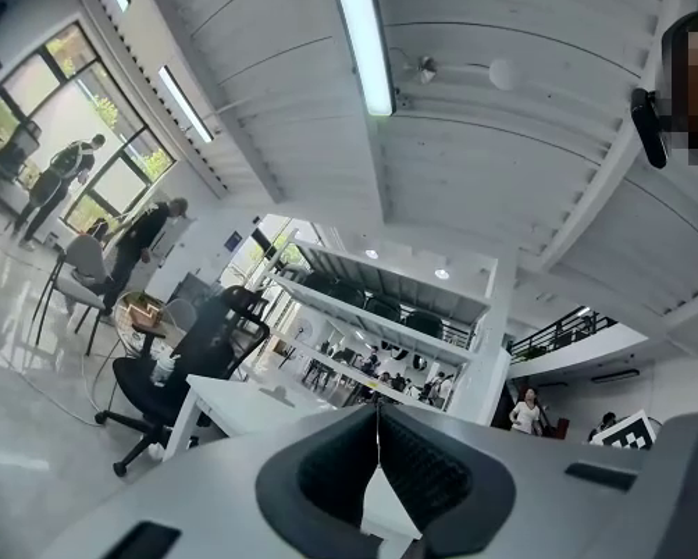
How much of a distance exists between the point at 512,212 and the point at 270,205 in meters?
4.046

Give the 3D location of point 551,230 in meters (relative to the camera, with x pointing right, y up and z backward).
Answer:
(2.140, 0.614, -1.656)

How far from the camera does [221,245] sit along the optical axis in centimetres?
522.0

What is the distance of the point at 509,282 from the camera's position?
1905mm

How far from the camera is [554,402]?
12.926 ft

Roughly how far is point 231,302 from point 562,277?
3.366 metres

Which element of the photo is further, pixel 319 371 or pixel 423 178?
pixel 319 371

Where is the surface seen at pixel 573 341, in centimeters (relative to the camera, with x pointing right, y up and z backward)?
(554.8, -139.9, -333.3)

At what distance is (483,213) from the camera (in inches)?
81.47

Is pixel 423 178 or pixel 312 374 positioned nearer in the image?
pixel 423 178

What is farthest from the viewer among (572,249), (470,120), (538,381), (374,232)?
(538,381)

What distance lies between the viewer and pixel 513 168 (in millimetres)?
1484

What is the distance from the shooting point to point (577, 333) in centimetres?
326.0

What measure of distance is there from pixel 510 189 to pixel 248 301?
2.535m

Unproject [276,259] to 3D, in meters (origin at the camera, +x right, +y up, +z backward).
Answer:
(-0.760, 0.216, -2.191)

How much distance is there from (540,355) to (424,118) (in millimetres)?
7053

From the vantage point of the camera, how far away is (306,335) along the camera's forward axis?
816.9cm

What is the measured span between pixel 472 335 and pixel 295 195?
11.608 ft

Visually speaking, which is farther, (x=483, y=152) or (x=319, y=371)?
(x=319, y=371)

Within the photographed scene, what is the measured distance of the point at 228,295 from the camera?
1.469m

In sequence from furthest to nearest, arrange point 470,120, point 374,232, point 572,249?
point 374,232, point 572,249, point 470,120

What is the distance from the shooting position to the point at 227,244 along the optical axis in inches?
210.69

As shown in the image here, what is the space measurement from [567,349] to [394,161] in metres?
5.421
